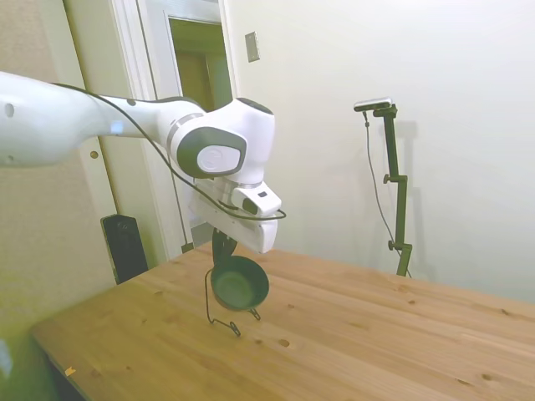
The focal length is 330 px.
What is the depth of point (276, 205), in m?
0.585
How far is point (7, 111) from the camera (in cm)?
34.8
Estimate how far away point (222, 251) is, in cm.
66.6
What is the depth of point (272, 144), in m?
0.560
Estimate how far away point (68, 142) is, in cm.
41.2
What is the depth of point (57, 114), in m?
0.384
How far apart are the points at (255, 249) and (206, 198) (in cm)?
14.1
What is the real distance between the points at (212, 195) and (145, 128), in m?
0.169
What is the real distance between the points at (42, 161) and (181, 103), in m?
0.229
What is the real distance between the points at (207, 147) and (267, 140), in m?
0.108
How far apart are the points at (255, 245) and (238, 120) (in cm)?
22.5
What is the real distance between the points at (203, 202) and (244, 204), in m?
0.118
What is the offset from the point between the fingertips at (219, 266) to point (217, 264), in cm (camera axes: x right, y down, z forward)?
-0.1, -0.6, -1.5
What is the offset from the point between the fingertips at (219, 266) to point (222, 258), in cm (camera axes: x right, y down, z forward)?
1.1, -2.1, -2.8
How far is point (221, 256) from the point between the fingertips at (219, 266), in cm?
3.8
